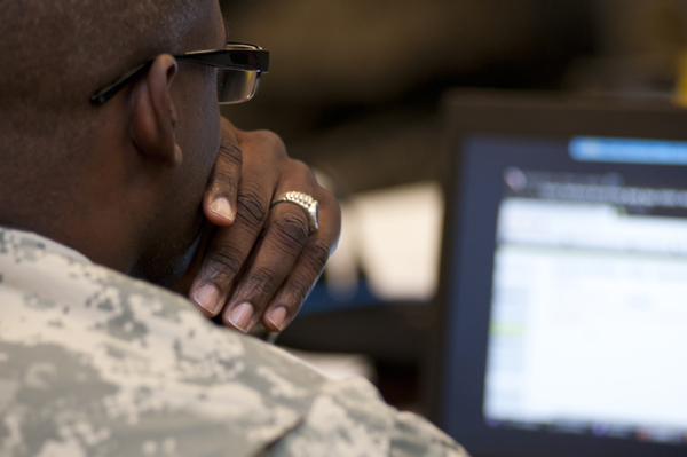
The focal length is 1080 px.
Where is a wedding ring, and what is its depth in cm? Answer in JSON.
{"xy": [303, 204], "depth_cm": 66.3}
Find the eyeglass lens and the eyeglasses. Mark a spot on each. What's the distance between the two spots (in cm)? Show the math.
Eyeglass lens: at (236, 85), depth ≈ 61.1 cm
Eyeglasses: at (228, 68), depth ≈ 55.9 cm
Offset in the image plane ≈ 0.2 cm
Depth offset = 61.1 - 55.9 = 5.2 cm
Straight-line distance = √(offset in the image plane² + depth offset²) = √(0.2² + 5.2²) = 5.2 cm
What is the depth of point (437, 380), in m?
0.76
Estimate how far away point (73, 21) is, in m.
0.48
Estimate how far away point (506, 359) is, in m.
0.74
